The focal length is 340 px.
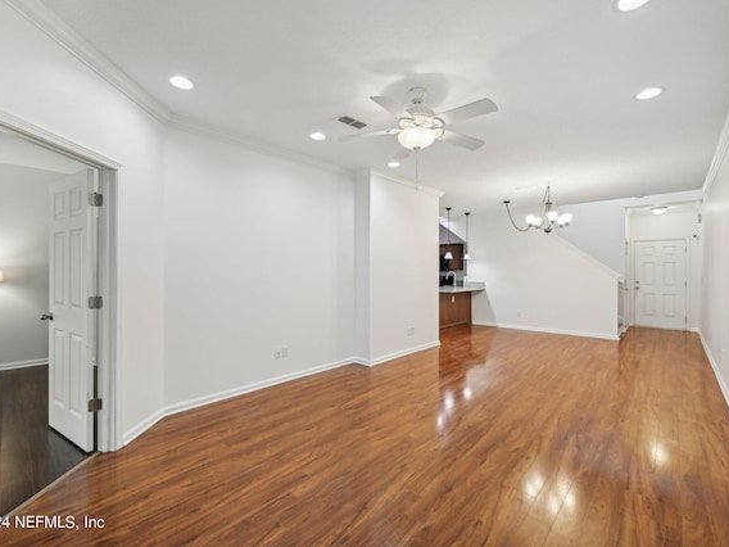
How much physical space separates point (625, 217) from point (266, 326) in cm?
800

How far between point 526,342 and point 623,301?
329 centimetres

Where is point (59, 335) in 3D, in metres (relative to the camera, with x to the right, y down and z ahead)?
(-2.48, 0.51, 2.87)

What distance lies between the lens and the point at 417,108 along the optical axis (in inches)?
98.8

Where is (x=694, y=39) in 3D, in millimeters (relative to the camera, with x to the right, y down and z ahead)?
(1990, -1410, 2017)

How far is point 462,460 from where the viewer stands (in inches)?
95.5

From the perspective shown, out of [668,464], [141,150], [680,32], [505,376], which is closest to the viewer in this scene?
[680,32]

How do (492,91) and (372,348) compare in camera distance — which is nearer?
(492,91)

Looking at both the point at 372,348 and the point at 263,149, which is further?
the point at 372,348

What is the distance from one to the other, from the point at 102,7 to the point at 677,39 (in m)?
3.30

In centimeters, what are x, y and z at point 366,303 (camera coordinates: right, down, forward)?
(3, 42, 482)

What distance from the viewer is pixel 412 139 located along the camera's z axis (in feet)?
8.61

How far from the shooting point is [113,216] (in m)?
2.62

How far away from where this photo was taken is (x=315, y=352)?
452 centimetres

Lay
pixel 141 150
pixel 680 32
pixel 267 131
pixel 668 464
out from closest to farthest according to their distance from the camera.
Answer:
pixel 680 32
pixel 668 464
pixel 141 150
pixel 267 131

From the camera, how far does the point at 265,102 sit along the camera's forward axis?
2934 mm

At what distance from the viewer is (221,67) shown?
244cm

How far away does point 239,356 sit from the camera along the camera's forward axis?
3.74m

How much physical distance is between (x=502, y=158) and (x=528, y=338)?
3963 millimetres

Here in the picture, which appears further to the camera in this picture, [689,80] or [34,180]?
[34,180]

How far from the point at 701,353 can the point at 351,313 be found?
570 cm

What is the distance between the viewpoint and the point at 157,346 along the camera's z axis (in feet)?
10.2

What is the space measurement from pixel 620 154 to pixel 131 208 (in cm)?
519
